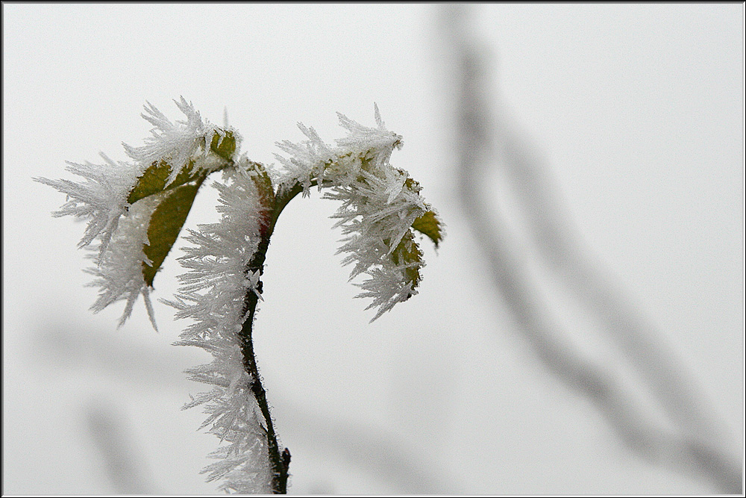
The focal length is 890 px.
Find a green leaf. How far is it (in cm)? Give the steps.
Pixel: (168, 225)
Edges: (145, 281), (204, 172)
Size in pixels = √((204 - 145)² + (281 - 172)²) = 124 px
Real size ≈ 1.4 cm
Depth = focal length × real size / size in pixels = 890 × 1.4 / 124 = 10.0 cm
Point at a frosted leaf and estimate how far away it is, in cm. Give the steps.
Pixel: (367, 204)
Edges: (303, 125), (413, 294)
Size in pixels = √((413 - 303)² + (294 - 125)²) = 202 px
Real size ≈ 2.3 cm
Depth = focal length × real size / size in pixels = 890 × 2.3 / 202 = 10.1 cm
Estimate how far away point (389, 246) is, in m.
0.102
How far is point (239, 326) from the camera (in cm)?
9.8
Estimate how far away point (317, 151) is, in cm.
9.8
